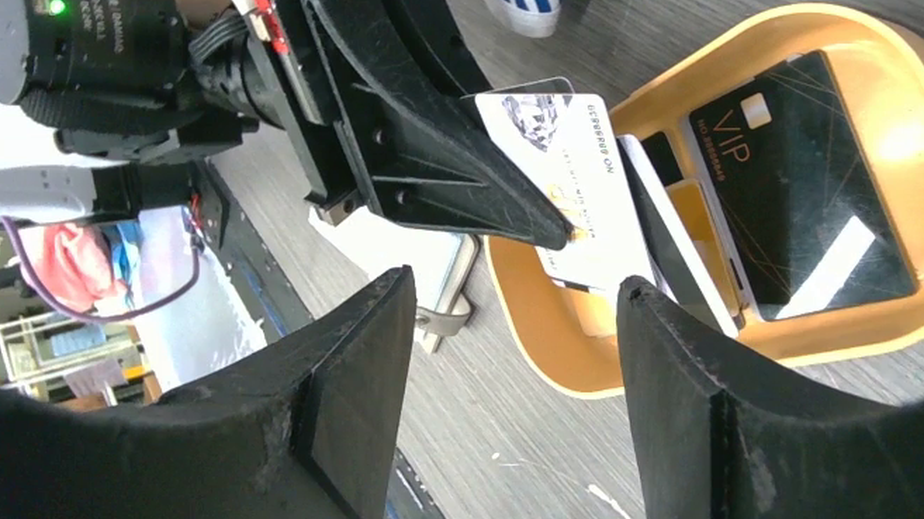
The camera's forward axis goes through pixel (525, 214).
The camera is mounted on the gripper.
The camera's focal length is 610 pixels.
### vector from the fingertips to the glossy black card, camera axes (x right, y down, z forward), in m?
(0.101, -0.014, 0.061)

